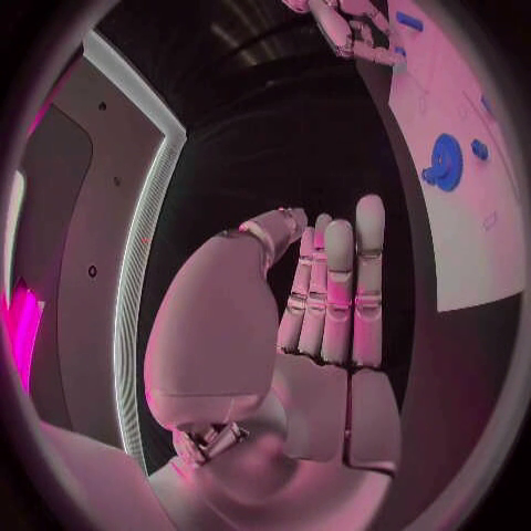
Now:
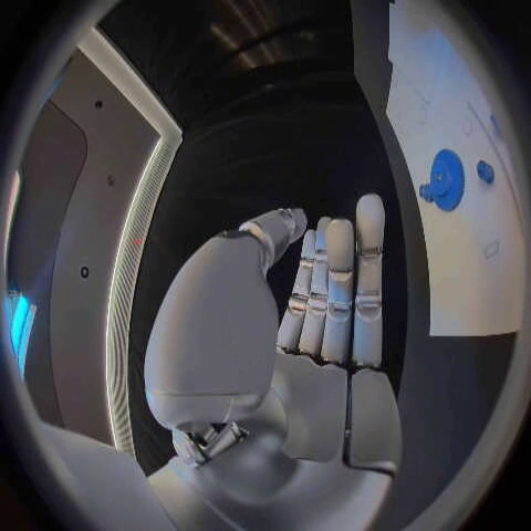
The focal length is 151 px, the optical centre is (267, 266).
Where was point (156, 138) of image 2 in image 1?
[161, 138]
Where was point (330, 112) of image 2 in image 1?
[332, 105]
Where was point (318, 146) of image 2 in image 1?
[321, 139]
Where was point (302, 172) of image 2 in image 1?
[307, 165]
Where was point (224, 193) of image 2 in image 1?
[229, 188]
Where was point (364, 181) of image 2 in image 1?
[367, 172]
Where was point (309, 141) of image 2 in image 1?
[312, 134]
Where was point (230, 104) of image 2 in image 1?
[233, 102]
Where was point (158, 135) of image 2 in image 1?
[163, 135]
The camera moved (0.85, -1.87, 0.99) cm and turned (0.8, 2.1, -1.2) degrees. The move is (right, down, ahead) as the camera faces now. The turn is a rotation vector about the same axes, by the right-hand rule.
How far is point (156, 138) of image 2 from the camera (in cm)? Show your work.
In image 1: (161, 138)
Lens distortion: too large to triangulate
Depth ≈ 124.5 cm
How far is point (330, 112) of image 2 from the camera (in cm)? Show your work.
In image 1: (332, 105)
Lens distortion: too large to triangulate
Depth ≈ 65.7 cm
